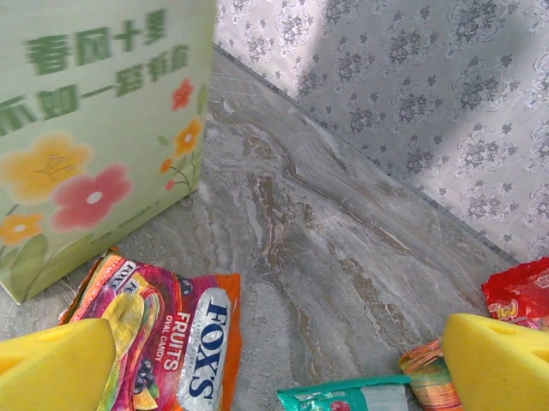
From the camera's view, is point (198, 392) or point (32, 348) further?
point (198, 392)

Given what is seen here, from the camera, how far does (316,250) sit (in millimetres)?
411

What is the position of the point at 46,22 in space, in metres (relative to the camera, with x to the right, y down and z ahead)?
(-0.107, -0.085, 0.154)

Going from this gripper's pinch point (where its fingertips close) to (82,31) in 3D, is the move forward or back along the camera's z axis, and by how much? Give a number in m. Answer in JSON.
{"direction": "forward", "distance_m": 0.076}

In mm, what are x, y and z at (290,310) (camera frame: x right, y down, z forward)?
(16, 111, 354)

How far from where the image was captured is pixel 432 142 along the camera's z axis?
503 millimetres

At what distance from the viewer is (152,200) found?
0.342 metres

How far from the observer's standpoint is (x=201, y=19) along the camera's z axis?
0.229 metres

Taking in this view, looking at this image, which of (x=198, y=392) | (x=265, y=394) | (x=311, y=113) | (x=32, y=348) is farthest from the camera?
(x=311, y=113)

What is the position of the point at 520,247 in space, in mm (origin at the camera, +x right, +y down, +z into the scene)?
(371, 62, 503)

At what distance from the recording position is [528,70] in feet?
1.291

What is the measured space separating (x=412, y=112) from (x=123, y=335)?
46.9 centimetres

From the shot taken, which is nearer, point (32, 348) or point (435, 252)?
point (32, 348)

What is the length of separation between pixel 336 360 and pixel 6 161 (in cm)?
31.6

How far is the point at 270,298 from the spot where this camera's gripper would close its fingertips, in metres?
0.270

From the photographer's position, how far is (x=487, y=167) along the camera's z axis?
474 mm

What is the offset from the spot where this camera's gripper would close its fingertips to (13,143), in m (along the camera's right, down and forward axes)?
(-0.143, -0.069, 0.086)

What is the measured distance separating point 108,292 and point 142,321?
3.6cm

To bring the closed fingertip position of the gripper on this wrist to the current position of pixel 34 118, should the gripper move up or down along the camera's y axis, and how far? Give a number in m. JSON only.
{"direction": "up", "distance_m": 0.083}

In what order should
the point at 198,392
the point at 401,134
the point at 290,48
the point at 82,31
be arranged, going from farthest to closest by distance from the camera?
the point at 290,48 > the point at 401,134 > the point at 198,392 > the point at 82,31

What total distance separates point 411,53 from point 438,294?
0.327 metres

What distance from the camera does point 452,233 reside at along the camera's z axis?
50.2cm

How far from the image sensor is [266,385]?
30.3 centimetres

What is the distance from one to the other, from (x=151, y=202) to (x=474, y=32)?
43.0 cm

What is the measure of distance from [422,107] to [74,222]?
0.463m

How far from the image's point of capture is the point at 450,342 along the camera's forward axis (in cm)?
9.1

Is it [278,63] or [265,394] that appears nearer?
[265,394]
